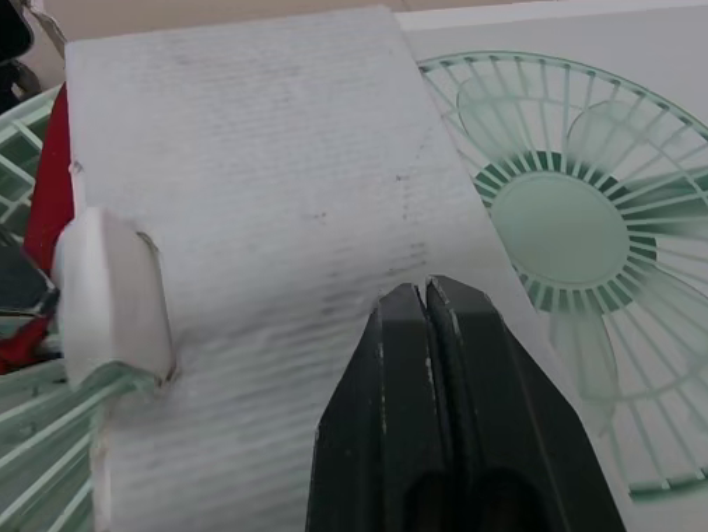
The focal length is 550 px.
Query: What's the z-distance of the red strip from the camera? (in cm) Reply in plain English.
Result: Around 11.1 centimetres.
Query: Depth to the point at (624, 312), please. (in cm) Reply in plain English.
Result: It's 10.9 centimetres away.
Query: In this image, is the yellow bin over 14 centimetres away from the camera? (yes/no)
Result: I don't see a yellow bin.
